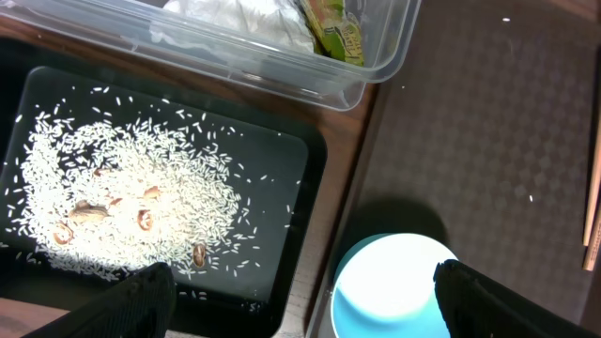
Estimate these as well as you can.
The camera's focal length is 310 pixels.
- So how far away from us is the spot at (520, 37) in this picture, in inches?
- approx. 12.0 inches
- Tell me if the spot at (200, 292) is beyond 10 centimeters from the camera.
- yes
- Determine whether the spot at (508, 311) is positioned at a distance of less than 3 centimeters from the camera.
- no
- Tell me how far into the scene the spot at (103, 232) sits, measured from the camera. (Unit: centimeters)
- approx. 26.6 centimeters
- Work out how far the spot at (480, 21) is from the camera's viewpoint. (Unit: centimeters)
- approx. 29.9 centimeters
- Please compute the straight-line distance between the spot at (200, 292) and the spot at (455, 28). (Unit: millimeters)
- approx. 351 millimeters
